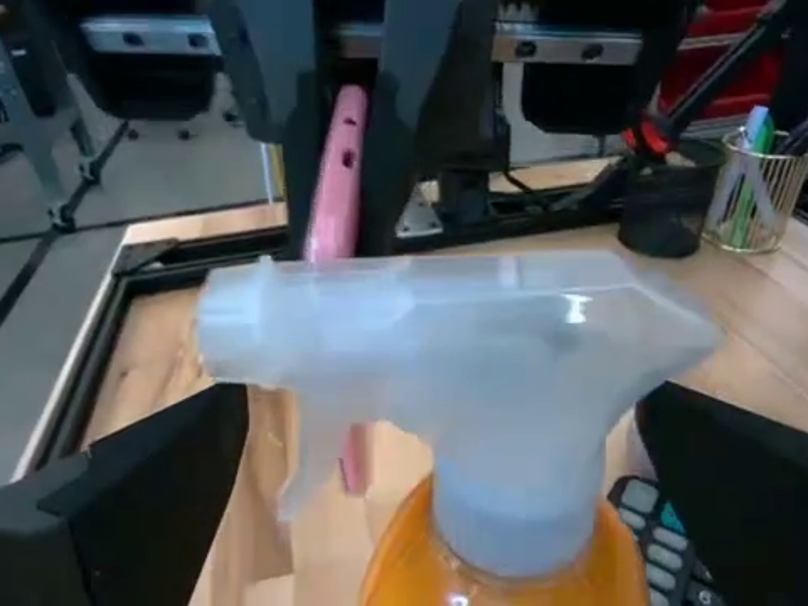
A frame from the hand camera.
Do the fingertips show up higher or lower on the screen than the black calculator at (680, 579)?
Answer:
In the photo, the fingertips appear higher than the black calculator at (680, 579).
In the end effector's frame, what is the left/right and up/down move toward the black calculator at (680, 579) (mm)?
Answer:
It's 133 millimetres to the right and 165 millimetres down.
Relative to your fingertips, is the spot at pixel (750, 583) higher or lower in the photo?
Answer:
In the photo, the spot at pixel (750, 583) appears lower than the fingertips.
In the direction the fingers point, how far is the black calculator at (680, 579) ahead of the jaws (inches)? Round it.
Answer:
4 inches forward.
